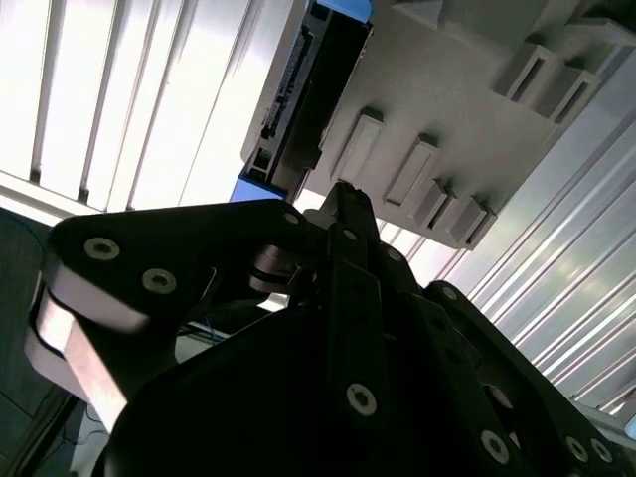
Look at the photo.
[request] Using depth, how far is the surface at [470, 250] from the surface at [210, 263]? Reply in plain English.
[reply] From the surface at [470, 250] to the surface at [210, 263] it is 0.268 m.
[request] Find the depth of the surface at [210, 263]. Reply in plain English.
[reply] The estimated depth of the surface at [210, 263] from the camera is 0.095 m.
[request] Need the farther of the surface at [302, 81] and the surface at [470, 250] from the camera. Reply in plain English.
[reply] Of the pair the surface at [302, 81] and the surface at [470, 250], the one farther out is the surface at [470, 250].
[request] what is distance of the surface at [486, 190] to the camera
Reply in plain English.
[reply] The distance between the camera and the surface at [486, 190] comes out to 0.313 m.
